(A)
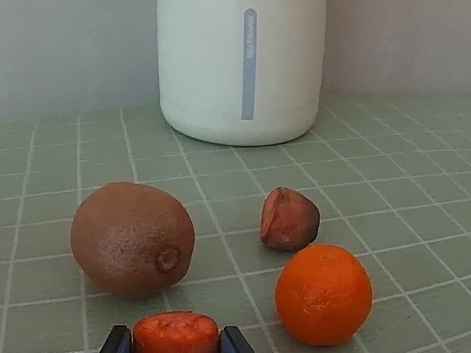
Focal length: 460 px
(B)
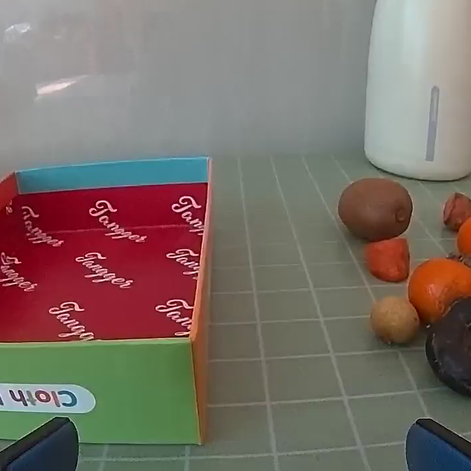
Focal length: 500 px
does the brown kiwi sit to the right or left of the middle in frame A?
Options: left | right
left
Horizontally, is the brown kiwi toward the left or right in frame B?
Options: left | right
right
